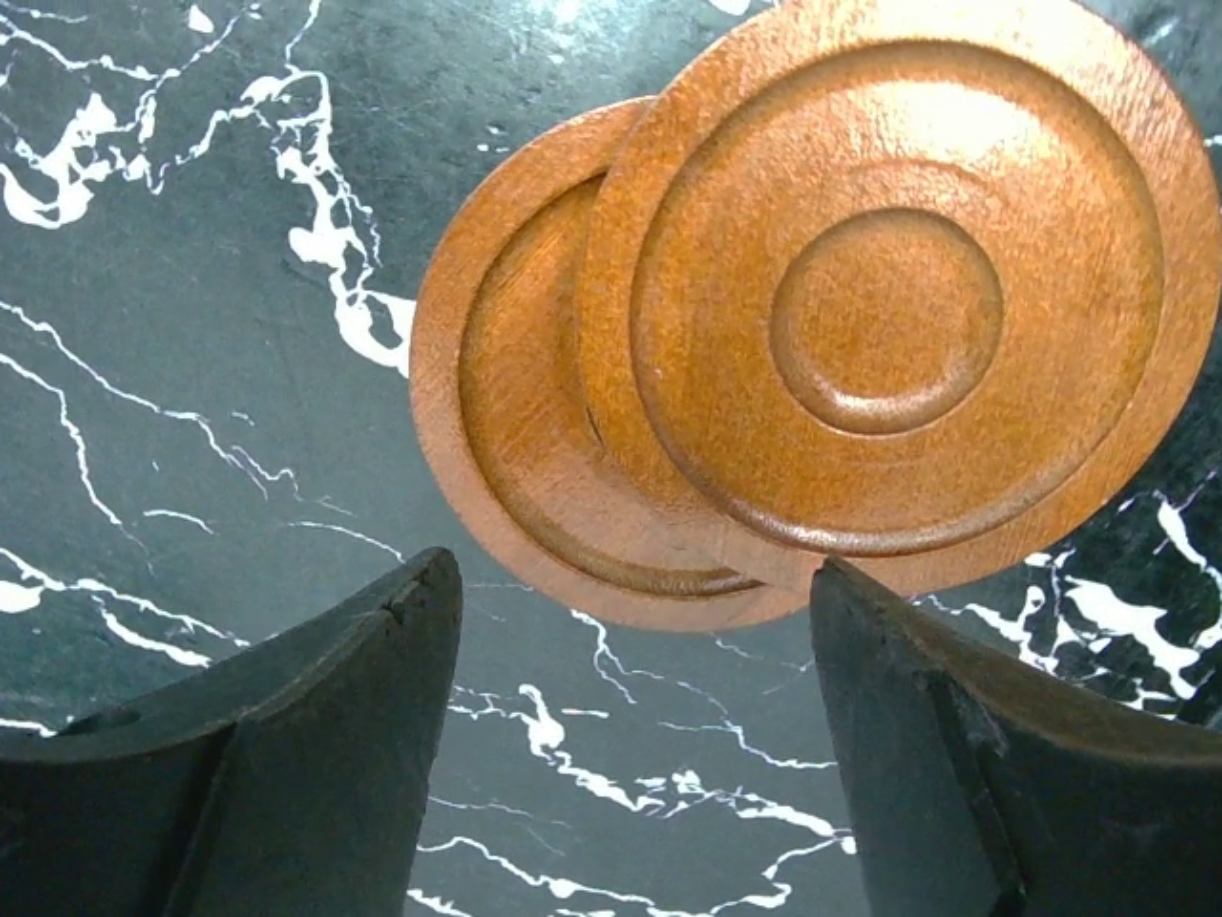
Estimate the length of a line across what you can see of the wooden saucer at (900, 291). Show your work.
Real size ≈ 10.8 cm
Edge pixels: (579, 296), (1219, 296)
Size in pixels = 1219 - 579 = 640 px
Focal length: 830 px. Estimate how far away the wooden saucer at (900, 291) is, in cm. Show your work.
Depth = focal length · real size / size in pixels = 830 · 10.8 / 640 = 14.0 cm
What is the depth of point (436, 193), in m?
0.159
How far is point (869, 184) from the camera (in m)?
0.137
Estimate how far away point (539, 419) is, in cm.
16.7
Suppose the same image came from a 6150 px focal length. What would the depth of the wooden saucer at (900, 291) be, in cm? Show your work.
Depth = focal length · real size / size in pixels = 6150 · 10.8 / 640 = 103.8 cm
